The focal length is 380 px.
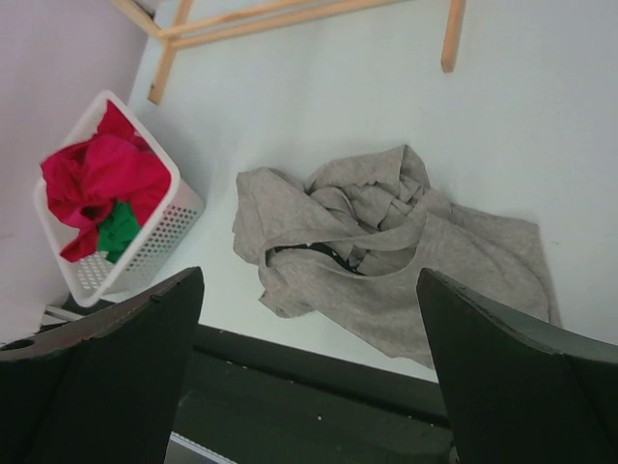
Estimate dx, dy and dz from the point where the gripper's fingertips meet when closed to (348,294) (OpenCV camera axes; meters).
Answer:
(0.040, 0.050, 0.274)

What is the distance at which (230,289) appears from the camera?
57.5 centimetres

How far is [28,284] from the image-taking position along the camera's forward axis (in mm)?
775

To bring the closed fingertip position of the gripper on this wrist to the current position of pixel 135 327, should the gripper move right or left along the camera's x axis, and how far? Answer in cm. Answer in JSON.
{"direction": "left", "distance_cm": 4.4}

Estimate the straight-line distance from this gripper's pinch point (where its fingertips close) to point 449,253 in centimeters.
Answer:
28.9

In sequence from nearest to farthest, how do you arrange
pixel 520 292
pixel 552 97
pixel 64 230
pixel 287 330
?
pixel 520 292
pixel 552 97
pixel 287 330
pixel 64 230

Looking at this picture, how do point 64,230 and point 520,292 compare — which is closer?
point 520,292

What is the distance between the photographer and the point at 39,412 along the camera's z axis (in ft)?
0.206

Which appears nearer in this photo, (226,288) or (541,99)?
(541,99)

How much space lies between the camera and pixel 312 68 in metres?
0.611

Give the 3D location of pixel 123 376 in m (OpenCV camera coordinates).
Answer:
(-0.045, 0.034, 0.089)

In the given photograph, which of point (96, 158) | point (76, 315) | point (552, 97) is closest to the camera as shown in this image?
point (552, 97)

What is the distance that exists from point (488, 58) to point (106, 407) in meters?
0.538

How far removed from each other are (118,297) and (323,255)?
0.469 m

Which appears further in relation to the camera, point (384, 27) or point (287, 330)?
point (384, 27)

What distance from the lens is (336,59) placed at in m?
0.590

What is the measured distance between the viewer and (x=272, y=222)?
1.544 feet

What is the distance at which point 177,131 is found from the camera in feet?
2.426

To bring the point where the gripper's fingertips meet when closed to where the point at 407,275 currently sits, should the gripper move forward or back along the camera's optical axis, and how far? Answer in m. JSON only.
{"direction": "forward", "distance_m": 0.254}

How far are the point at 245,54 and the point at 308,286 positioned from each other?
19.35 inches

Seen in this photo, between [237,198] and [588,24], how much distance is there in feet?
1.673

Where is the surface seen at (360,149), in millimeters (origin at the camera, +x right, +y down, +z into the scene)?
(66, -119, 527)

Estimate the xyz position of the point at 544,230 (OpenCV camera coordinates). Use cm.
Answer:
(24.3, -0.4, 39.4)

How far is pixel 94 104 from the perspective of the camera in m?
0.716

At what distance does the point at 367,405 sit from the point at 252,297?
21.9 centimetres

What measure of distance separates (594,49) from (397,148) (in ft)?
0.773

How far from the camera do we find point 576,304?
0.365 metres
